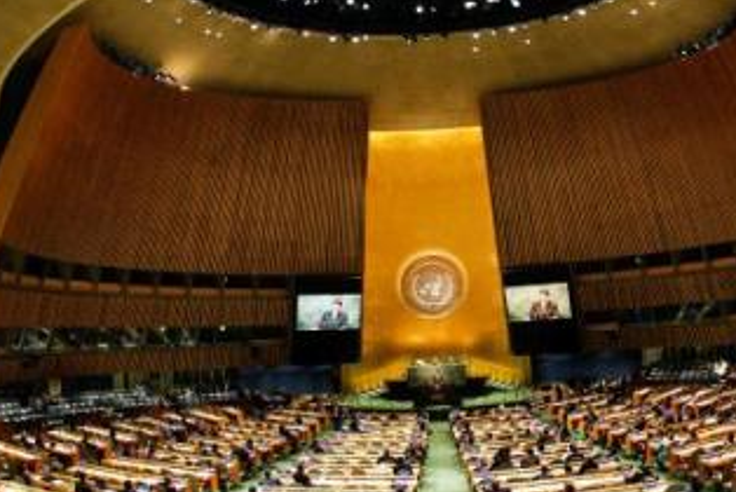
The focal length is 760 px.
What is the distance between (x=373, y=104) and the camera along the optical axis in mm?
30634

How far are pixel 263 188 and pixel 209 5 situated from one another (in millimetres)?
8425

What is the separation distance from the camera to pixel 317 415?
2356cm

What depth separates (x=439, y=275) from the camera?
34622 mm

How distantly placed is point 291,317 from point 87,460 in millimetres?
13003

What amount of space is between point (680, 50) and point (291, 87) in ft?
46.4

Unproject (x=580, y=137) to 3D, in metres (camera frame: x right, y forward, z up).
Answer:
(7.86, 27.24, 4.03)

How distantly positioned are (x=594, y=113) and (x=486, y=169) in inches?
229

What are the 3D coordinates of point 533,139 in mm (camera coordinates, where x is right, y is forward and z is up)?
(6287, 28103, 4046)

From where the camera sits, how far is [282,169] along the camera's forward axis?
29.2 m

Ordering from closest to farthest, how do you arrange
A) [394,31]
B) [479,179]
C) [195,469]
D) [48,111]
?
[195,469], [48,111], [394,31], [479,179]

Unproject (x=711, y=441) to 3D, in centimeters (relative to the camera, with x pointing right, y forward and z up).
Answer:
(678, 1463, -385)

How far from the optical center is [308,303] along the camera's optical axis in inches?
1185

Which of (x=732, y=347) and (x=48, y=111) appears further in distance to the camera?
(x=732, y=347)

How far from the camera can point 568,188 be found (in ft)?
92.3

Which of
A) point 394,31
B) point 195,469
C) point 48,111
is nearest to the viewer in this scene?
point 195,469

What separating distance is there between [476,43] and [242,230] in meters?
11.2

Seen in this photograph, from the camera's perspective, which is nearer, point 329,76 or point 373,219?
point 329,76

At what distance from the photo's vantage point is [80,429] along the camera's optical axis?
2105 centimetres

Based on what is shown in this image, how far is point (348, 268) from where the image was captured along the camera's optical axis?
99.3 ft

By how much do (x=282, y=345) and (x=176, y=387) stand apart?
4.08m

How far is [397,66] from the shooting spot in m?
27.3

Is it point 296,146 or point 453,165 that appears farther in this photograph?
point 453,165
